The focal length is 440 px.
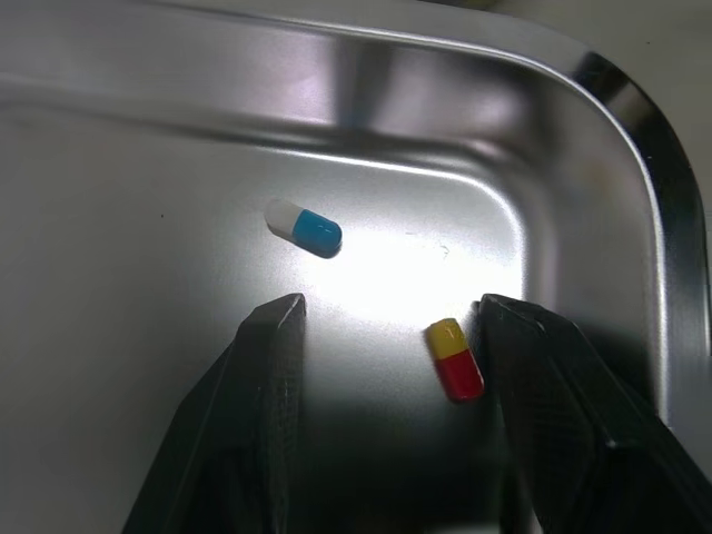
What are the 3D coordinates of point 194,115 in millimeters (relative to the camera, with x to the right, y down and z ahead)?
(-42, -39, 112)

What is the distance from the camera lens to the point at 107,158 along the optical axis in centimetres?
11.2

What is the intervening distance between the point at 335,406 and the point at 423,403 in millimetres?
20

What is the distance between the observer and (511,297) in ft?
0.343

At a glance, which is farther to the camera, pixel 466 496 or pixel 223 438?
pixel 466 496

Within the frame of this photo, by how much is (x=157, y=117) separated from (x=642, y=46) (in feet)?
0.447

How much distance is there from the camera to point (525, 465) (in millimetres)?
86

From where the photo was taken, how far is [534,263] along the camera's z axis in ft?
0.348

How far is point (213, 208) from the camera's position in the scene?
0.110 m

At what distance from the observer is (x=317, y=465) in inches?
3.74

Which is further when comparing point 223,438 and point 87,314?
point 87,314

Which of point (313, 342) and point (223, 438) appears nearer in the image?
point (223, 438)

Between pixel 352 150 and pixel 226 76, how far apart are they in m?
0.035

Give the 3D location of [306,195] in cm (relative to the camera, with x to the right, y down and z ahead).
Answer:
(-1.3, -1.8, 11.1)

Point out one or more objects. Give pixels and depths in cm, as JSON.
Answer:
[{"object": "blue-white capsule", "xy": [304, 227], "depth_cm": 10.2}, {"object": "red-yellow capsule", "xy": [454, 357], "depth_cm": 9.9}]

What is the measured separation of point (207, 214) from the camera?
109 millimetres

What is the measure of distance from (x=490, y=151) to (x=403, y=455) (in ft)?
0.245

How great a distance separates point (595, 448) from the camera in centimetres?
6.1
